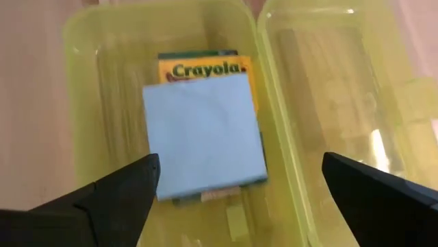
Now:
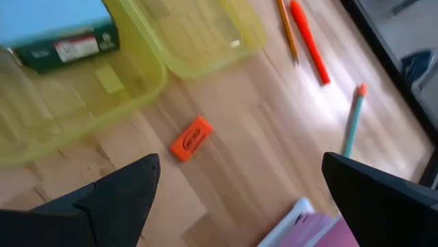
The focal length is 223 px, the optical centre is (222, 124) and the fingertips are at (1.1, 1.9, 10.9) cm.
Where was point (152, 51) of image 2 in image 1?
[298, 217]
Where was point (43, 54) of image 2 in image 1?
[188, 199]
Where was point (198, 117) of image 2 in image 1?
out of view
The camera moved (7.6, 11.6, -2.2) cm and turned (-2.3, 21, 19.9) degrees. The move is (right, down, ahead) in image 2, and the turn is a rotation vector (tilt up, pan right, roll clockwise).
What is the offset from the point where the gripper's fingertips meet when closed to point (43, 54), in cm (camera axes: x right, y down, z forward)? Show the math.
Same point in image 1: (188, 199)
Lens distortion: small
Without the rotation = (188, 199) rotated by (2.3, -21, -19.9) degrees = (129, 220)
Shift in y = 220 − 54 = 166 px
Pixels from centre = 220 − 124 = 96 px
Depth = (focal length × move down − pixels from centre × move ahead) / shift = (223 × 11.6 − 96 × (-2.2)) / 166 = (2586.8 − (-211.2)) / 166 = 2798 / 166 = 16.9 cm
Right of the camera ≈ -13.7 cm
Down from the camera ≈ -5.4 cm
Offset = (right, down, depth) − fingertips = (-13.7, -5.4, 16.9) − (1.1, 1.9, 10.9) = (-14.8, -7.3, 6.0) cm
Would closing now pinch that exact spot? no
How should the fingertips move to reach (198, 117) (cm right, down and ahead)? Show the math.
Same point in image 1: out of view, so can't triangulate
Depth ≈ 22.8 cm
Right of the camera = (x − centre x) × depth / focal length = (198 − 222) × 22.8 / 223 = -2.5 cm
Down from the camera = (y − centre y) × depth / focal length = (117 − 124) × 22.8 / 223 = -0.7 cm
Offset = (right, down, depth) − fingertips = (-2.5, -0.7, 22.8) − (1.1, 1.9, 10.9) = (-3.6, -2.6, 11.9) cm
Would closing now pinch that exact spot? no
